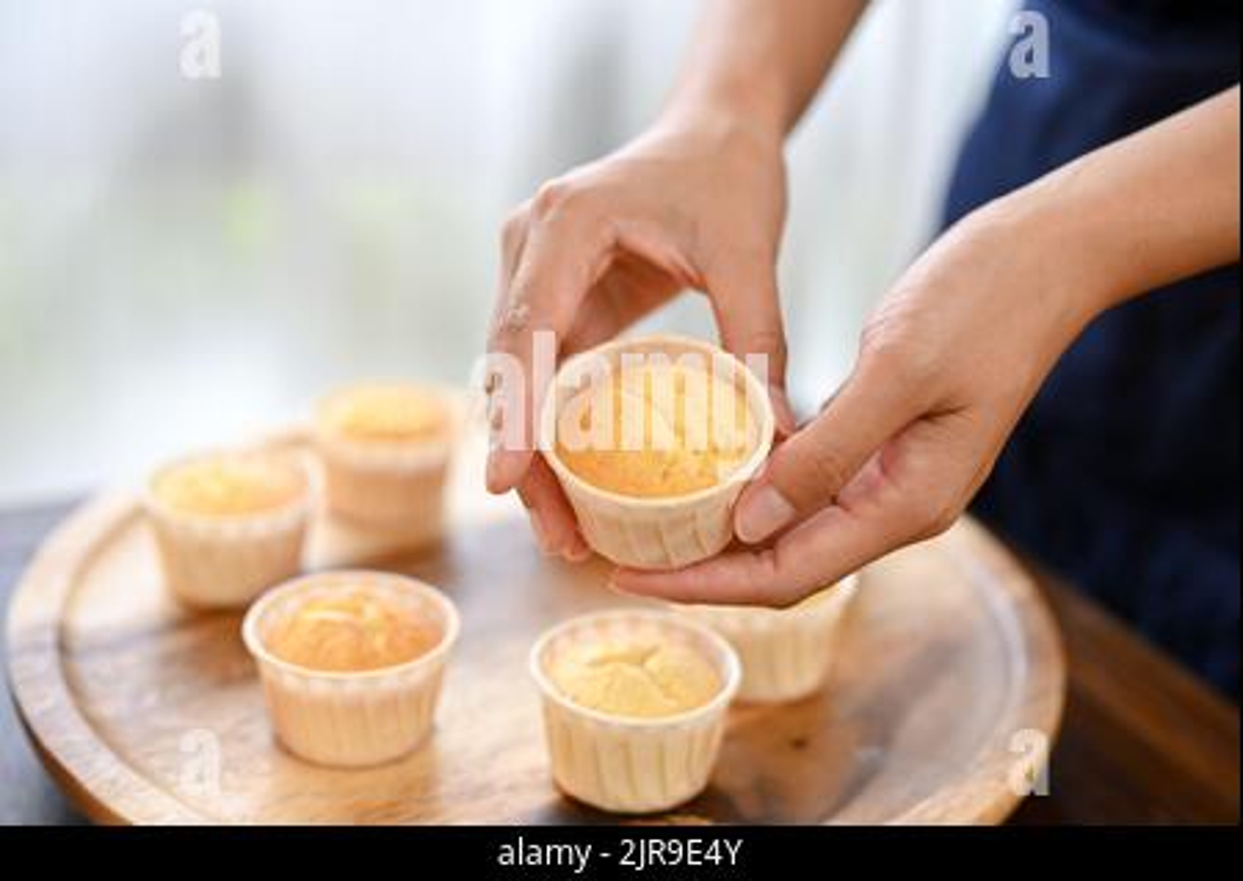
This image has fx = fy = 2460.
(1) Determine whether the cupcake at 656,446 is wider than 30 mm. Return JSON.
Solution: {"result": true}
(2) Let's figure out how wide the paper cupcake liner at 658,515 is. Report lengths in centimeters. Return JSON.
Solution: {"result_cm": 6.0}
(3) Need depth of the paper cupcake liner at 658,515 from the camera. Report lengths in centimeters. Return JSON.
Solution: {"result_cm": 63.1}
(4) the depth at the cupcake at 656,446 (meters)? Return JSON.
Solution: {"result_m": 0.644}
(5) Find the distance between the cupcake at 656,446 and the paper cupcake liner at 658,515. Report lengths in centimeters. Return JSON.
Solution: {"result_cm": 2.2}
